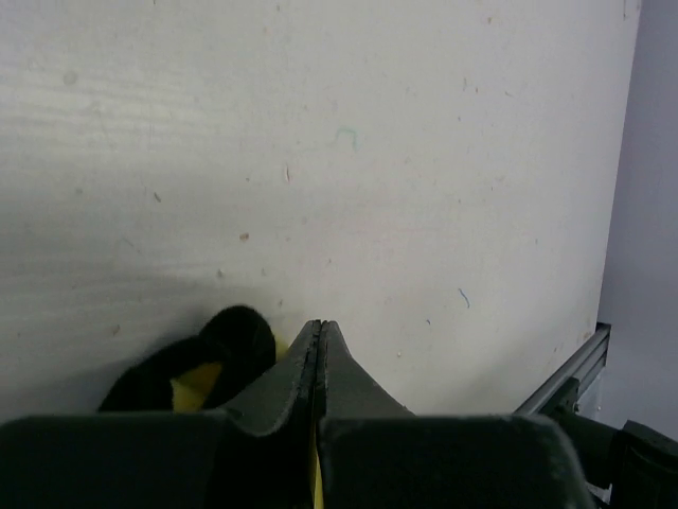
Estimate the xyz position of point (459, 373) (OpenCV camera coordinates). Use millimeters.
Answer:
(80, 81, 289)

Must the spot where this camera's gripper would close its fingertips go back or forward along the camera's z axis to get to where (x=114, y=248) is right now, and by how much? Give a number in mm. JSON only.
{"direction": "back", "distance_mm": 33}

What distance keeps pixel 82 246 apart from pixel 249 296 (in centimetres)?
5.7

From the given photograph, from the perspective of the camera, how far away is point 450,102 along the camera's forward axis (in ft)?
0.761

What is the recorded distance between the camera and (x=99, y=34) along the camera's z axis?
10.5cm

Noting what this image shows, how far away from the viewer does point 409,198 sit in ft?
0.706

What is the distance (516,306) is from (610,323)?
418 millimetres

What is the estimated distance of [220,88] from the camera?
13.1cm

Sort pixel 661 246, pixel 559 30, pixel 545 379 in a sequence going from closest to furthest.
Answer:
pixel 559 30 → pixel 545 379 → pixel 661 246

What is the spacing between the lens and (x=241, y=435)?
0.040 m

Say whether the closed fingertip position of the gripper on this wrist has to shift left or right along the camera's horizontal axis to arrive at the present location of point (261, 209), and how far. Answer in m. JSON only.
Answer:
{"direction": "left", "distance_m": 0.022}

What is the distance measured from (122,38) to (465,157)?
0.646 ft

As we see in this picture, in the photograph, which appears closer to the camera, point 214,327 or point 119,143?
point 119,143

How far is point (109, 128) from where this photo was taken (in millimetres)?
109

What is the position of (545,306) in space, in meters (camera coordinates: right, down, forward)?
(0.201, 0.050, 0.415)

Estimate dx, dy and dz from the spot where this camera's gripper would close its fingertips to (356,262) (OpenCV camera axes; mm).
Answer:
(13, -22, 44)

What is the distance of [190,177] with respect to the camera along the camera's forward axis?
5.03 inches

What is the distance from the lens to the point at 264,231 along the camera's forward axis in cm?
15.1

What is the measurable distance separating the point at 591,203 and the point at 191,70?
50.6 centimetres

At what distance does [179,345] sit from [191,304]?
0.014 metres

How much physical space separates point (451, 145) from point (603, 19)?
1.098 ft

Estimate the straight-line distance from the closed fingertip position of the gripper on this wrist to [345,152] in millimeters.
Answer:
75

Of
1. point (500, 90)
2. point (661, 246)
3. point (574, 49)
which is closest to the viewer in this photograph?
point (500, 90)

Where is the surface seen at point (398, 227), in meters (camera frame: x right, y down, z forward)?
(0.027, -0.016, 0.212)

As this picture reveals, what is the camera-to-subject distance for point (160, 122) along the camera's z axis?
119 millimetres

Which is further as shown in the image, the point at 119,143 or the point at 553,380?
the point at 553,380

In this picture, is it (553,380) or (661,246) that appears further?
(661,246)
